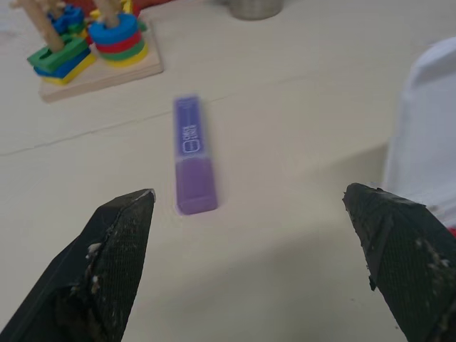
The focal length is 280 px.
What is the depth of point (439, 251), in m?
0.06
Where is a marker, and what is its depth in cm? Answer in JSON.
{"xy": [195, 188], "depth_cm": 18.4}
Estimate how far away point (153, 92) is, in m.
0.28
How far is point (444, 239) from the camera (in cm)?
6.3
